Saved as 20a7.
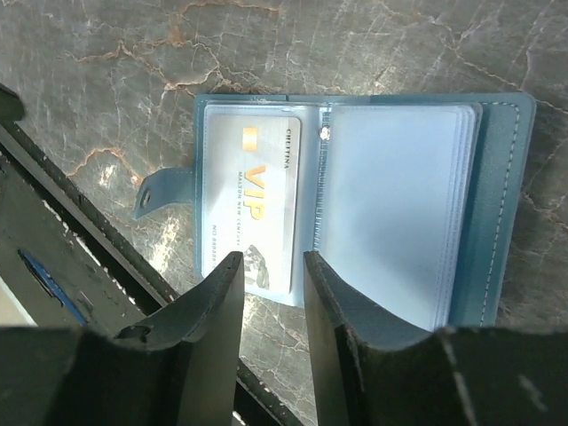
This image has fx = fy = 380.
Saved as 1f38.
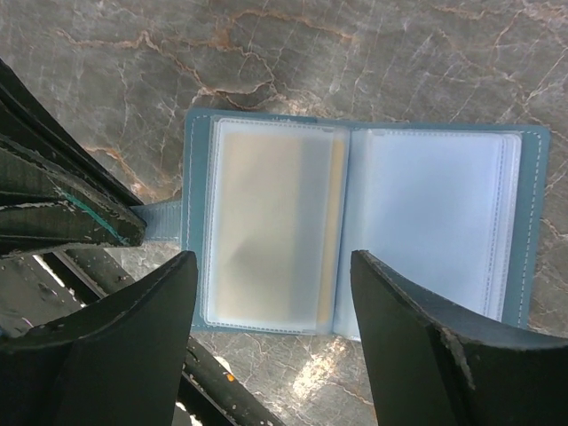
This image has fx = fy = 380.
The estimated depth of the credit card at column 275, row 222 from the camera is 18.1 cm.
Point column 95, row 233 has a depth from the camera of 15.5 cm.
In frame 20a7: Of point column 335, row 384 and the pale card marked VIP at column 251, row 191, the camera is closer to point column 335, row 384.
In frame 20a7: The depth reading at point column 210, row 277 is 11.2 cm.
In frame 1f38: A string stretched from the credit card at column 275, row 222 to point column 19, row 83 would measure 11.3 cm.
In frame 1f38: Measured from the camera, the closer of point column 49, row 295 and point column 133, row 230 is point column 133, row 230.
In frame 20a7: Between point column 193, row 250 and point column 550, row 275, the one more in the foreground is point column 550, row 275.
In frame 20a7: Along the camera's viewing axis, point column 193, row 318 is 8.2 cm out.
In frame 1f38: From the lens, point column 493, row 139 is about 15.8 cm away.
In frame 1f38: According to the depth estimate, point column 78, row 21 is 21.8 cm from the camera.
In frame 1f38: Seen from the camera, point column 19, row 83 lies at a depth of 13.0 cm.
